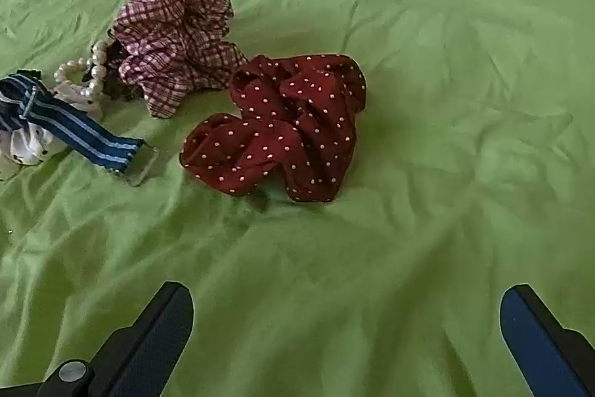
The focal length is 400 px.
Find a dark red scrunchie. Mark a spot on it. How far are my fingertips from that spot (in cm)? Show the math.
Where the fingertips would meet: pixel (350, 284), depth ≈ 12.9 cm
Dark red scrunchie: pixel (301, 104), depth ≈ 18.9 cm
Ahead = object depth - fingertip depth = 18.9 - 12.9 = 6.0 cm
Right of the fingertips ≈ -2.3 cm
Down from the fingertips ≈ -6.9 cm
Straight-line distance = √(ahead² + right² + down²) = √(6.0² + (-2.3)² + (-6.9)²) = 9.4 cm
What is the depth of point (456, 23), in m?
0.279
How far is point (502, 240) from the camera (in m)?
0.160
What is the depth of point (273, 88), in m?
0.197
